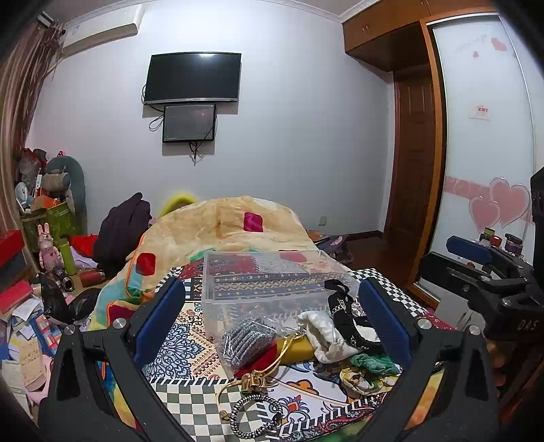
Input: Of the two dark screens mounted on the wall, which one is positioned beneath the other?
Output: The smaller screen is positioned beneath the larger one.
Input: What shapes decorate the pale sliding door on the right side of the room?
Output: The pale sliding door is decorated with pink heart shapes.
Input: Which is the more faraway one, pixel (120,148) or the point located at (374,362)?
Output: Pixel (120,148)
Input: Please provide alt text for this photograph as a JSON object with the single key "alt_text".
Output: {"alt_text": "A black gripper reaches towards a bed holding a clear plastic container and assorted fabric items in a cluttered bedroom."}
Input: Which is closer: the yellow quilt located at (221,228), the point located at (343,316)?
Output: The point located at (343,316)
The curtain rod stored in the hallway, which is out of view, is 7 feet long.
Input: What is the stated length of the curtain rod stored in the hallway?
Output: The curtain rod stored in the hallway is stated to be 7 feet long.
